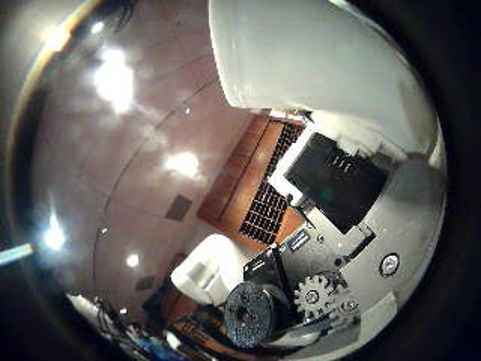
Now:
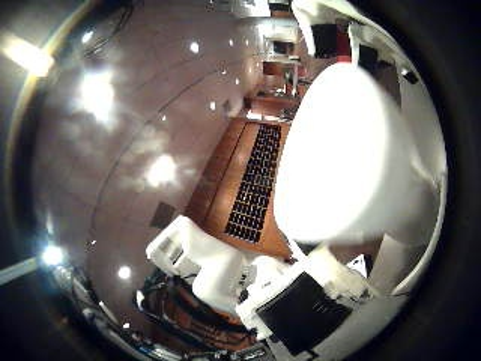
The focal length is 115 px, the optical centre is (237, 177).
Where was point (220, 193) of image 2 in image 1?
[238, 191]
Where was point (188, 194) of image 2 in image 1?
[206, 190]
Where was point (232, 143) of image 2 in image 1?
[254, 141]
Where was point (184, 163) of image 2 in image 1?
[203, 157]
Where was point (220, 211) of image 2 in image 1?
[236, 209]
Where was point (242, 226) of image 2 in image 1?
[258, 227]
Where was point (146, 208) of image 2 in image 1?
[163, 200]
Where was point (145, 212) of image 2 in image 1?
[161, 205]
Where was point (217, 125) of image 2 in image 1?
[239, 121]
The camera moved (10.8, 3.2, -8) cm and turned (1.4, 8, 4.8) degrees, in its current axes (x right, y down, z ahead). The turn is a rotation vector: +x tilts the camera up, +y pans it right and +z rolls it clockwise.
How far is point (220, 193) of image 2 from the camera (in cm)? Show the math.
In image 1: (238, 191)
Lens distortion: small
Corrected for the turn = (238, 191) rotated by (-1.4, -8, -4.8) degrees = (223, 195)
Shift in x = 223 − 220 = 3 px, too small to triangulate
Estimated depth ≈ 314.8 cm
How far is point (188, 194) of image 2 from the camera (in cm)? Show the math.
In image 1: (206, 190)
Lens distortion: small
Corrected for the turn = (206, 190) rotated by (-1.4, -8, -4.8) degrees = (189, 197)
Shift in y = 197 − 194 = 3 px, too small to triangulate
Estimated depth ≈ 306.0 cm
